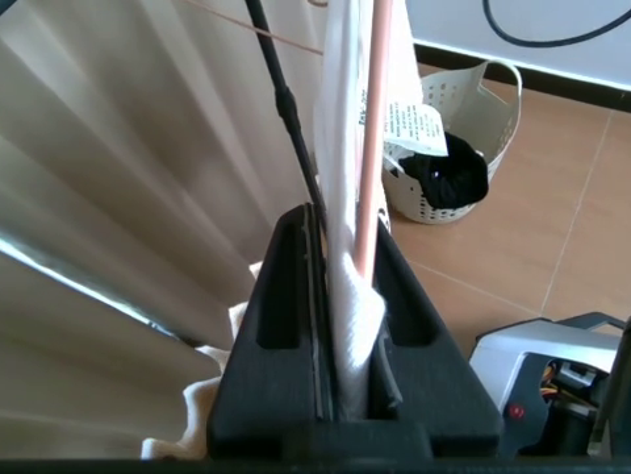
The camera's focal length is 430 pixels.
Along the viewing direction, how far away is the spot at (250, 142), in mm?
1005

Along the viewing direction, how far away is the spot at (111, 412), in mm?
947

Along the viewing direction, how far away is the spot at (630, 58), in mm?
1318

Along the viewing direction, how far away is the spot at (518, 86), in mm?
1276

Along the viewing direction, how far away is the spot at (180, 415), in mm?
1234

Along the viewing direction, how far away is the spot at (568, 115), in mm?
1531

